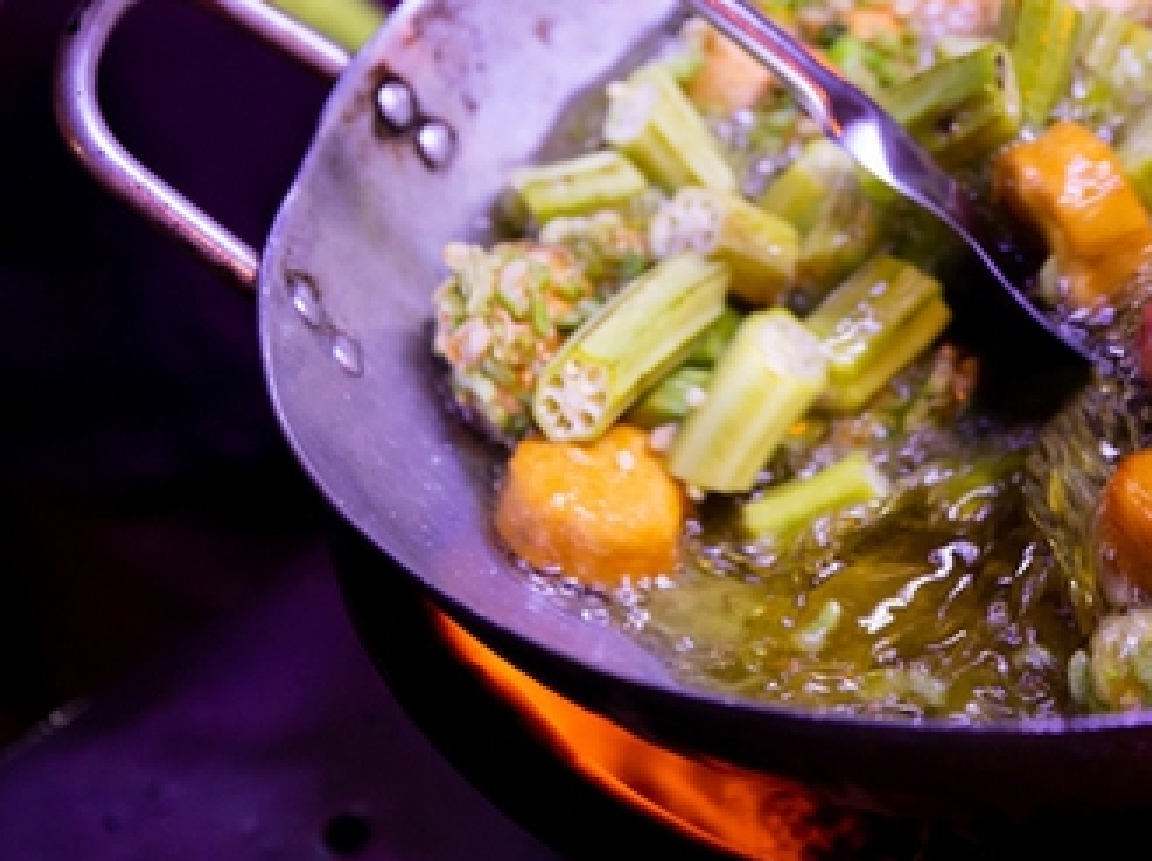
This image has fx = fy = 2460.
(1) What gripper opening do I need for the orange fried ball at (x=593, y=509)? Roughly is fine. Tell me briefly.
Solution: Edge to edge, the orange fried ball at (x=593, y=509) spans 4 centimeters.
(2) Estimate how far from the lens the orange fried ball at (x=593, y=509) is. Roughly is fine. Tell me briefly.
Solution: The z-distance from the camera to the orange fried ball at (x=593, y=509) is 49 centimeters.
